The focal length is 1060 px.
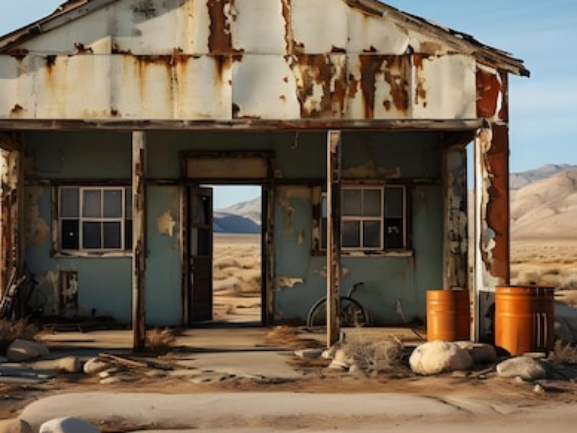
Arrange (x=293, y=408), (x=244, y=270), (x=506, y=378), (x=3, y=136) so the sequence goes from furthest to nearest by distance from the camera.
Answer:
(x=244, y=270)
(x=3, y=136)
(x=506, y=378)
(x=293, y=408)

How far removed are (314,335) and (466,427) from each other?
733 centimetres

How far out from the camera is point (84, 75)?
13.8 m

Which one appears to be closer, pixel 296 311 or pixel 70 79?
pixel 70 79

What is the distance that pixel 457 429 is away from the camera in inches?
352

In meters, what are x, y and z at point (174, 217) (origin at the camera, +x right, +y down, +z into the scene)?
(-1.88, 0.02, 17.42)

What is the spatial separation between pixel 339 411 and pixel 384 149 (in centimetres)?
861

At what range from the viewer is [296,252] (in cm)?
1763

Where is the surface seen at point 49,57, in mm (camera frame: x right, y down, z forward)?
(-3157, -2105, 13807)

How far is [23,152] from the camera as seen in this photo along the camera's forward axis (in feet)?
56.4

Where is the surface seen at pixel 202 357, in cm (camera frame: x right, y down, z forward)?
(-109, 179, 1345)

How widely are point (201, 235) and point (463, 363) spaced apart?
694cm

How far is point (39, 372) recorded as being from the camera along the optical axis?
476 inches

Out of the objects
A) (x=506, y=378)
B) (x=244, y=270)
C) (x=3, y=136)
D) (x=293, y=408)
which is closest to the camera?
(x=293, y=408)

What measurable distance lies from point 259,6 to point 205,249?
5664mm

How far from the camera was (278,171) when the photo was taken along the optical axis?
1764 cm

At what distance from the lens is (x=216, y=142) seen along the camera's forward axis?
17559 mm

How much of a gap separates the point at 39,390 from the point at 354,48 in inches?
242

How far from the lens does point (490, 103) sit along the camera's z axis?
46.1ft

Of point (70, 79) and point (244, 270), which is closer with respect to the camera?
point (70, 79)

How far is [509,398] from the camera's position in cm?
1075

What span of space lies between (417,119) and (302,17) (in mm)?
2043

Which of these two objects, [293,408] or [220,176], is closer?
[293,408]
